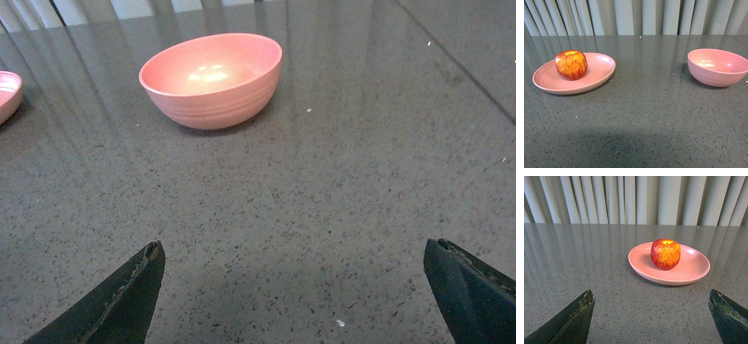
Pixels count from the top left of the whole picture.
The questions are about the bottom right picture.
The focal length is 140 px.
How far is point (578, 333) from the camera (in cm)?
7.9
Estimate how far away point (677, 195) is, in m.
0.656
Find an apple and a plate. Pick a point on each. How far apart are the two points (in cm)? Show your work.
Apple: at (665, 254), depth: about 30.0 cm
Plate: at (692, 272), depth: about 32.9 cm
Gap across the image: about 8.0 cm
Depth gap = 32.9 - 30.0 = 2.9 cm
Straight-line distance = sqrt(gap across the image^2 + depth gap^2) = sqrt(8.0^2 + 2.9^2) = 8.5 cm
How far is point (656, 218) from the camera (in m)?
0.742
